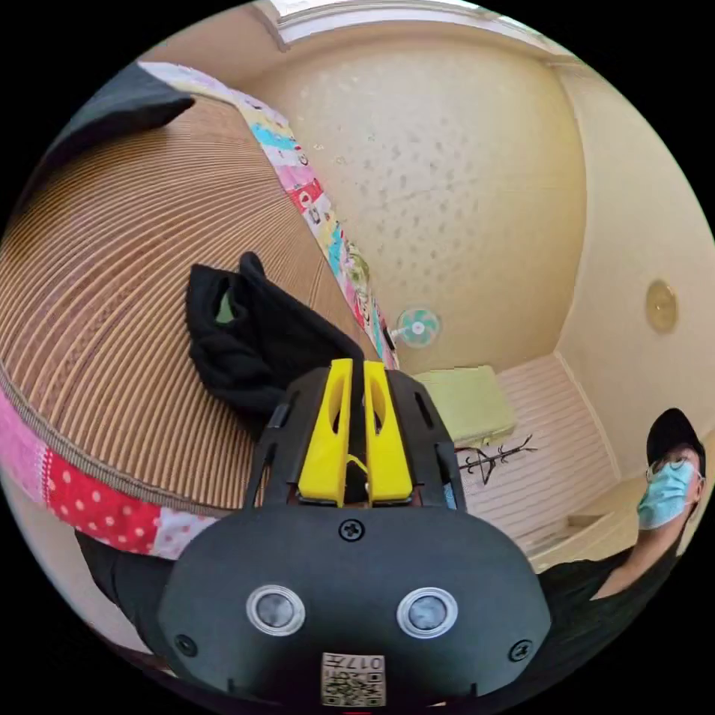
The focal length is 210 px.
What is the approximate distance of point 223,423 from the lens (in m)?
0.186

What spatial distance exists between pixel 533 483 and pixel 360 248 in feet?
9.303

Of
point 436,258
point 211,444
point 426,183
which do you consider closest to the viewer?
point 211,444

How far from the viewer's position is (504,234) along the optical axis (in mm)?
1218

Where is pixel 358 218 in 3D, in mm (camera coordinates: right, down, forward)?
(5, -914, 1220)

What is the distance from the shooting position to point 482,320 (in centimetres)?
182.0

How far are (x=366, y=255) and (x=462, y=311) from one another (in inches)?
39.54

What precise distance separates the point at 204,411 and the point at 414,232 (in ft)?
5.070

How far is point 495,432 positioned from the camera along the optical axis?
1.823 metres

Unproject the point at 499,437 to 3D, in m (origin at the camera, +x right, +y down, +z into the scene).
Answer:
(1.550, 0.858, 1.886)

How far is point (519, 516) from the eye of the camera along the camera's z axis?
4.640 feet

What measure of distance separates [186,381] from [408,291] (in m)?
1.664

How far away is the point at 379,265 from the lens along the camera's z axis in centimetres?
147.0

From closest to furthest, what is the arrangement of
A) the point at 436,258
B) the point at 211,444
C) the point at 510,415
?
the point at 211,444, the point at 436,258, the point at 510,415

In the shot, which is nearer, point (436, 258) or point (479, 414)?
point (436, 258)

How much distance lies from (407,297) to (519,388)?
6.303 ft

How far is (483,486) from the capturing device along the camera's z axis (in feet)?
5.690

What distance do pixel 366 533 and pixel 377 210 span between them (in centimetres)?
152.4

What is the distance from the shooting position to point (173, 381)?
14.5cm

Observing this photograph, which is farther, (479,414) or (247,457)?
(479,414)

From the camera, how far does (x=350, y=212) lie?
1188 millimetres

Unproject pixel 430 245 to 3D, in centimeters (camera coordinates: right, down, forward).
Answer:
(52.3, -81.1, 135.0)

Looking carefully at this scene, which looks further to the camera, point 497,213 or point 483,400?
point 483,400
